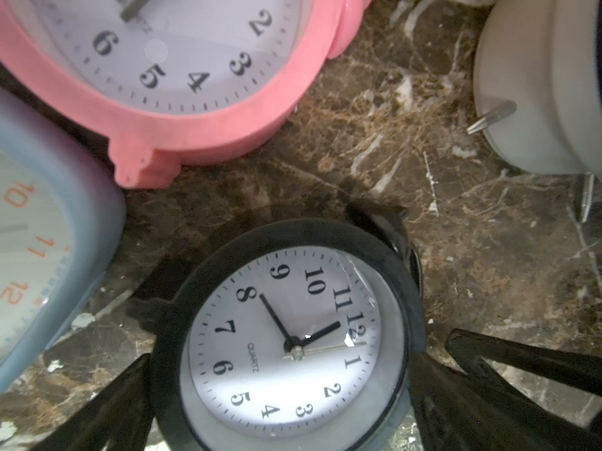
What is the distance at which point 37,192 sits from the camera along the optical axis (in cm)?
6.8

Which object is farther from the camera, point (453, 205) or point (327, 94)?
point (453, 205)

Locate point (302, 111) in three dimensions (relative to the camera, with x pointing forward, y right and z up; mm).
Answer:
(119, 0, 50)

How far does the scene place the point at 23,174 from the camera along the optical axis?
0.066 meters

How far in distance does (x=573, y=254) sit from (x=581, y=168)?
0.086 metres

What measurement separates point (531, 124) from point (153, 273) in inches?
7.15

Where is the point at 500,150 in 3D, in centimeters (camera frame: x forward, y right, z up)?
(14.7, 10.9, 3.8)

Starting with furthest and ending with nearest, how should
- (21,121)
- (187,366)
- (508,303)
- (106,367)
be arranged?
(508,303) → (106,367) → (187,366) → (21,121)

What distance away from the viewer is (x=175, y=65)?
3.14 inches

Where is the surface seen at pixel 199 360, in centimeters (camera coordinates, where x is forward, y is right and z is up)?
(8.9, -3.7, -4.6)

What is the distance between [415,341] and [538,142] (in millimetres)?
104

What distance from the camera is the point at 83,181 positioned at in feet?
0.223

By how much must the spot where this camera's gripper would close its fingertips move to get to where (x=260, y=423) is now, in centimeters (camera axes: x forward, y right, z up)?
(0.4, -0.9, -2.3)

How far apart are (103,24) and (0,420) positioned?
158mm

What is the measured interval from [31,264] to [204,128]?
66mm

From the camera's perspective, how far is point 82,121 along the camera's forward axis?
0.063 m

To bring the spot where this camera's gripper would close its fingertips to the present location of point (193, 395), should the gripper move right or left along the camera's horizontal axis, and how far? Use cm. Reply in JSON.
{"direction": "left", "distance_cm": 3.2}

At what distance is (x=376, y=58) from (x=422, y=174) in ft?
0.195

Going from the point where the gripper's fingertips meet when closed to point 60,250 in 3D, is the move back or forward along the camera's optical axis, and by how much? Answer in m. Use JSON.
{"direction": "back", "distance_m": 0.022}

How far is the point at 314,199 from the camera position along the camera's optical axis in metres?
0.126

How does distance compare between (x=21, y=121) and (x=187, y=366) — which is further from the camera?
(x=187, y=366)

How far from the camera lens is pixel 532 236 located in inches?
6.60

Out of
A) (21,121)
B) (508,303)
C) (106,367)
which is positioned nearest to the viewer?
(21,121)

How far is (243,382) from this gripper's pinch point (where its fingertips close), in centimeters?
1.6

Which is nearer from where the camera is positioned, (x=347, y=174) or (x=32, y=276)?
(x=32, y=276)

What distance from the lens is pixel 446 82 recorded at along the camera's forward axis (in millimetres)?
137

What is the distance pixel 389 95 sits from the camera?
0.129 metres
